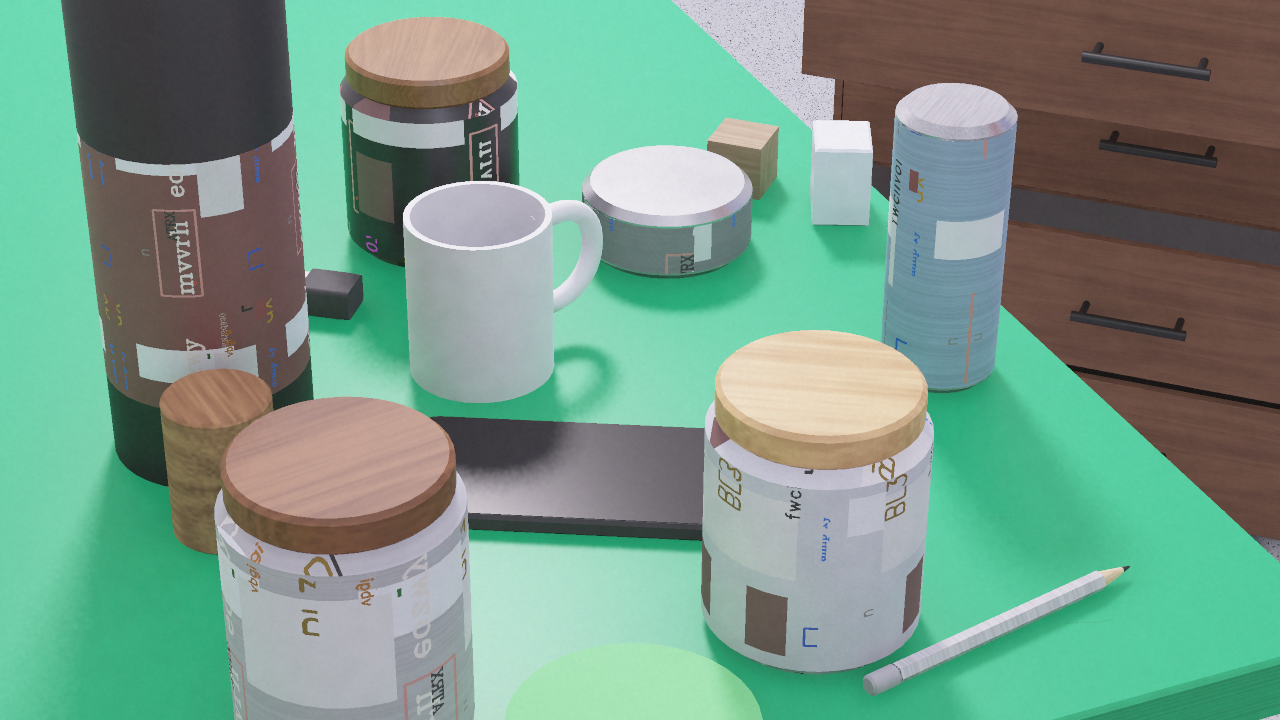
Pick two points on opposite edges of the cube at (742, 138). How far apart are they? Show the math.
Real size ≈ 3.9 cm
Edges: (724, 119), (776, 173)
Apparent size = √((776 − 724)² + (173 − 119)²) = 75 px
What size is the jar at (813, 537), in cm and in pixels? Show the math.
Real size ≈ 13.2 cm
Edges: (807, 673), (824, 330)
Apparent size = √((824 − 807)² + (673 − 330)²) = 343 px
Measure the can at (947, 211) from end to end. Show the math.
Real size ≈ 14.0 cm
Edges: (931, 392), (959, 83)
Apparent size = √((959 − 931)² + (392 − 83)²) = 310 px
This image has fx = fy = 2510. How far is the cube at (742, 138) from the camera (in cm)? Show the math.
Depth = focal length × real size ÷ apparent size = 2510 × 3.9 ÷ 75 = 130.5 cm
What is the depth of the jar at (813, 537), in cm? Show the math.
Depth = focal length × real size ÷ apparent size = 2510 × 13.2 ÷ 343 = 96.6 cm
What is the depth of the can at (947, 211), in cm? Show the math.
Depth = focal length × real size ÷ apparent size = 2510 × 14.0 ÷ 310 = 113.4 cm
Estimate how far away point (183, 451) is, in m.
1.01
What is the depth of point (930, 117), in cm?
108.3
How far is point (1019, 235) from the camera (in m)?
2.61
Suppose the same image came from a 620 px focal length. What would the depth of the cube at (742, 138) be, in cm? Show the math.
Depth = focal length × real size ÷ apparent size = 620 × 3.9 ÷ 75 = 32.2 cm
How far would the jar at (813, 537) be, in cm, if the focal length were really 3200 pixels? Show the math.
Depth = focal length × real size ÷ apparent size = 3200 × 13.2 ÷ 343 = 123.1 cm
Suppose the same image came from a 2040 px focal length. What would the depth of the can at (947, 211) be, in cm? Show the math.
Depth = focal length × real size ÷ apparent size = 2040 × 14.0 ÷ 310 = 92.1 cm
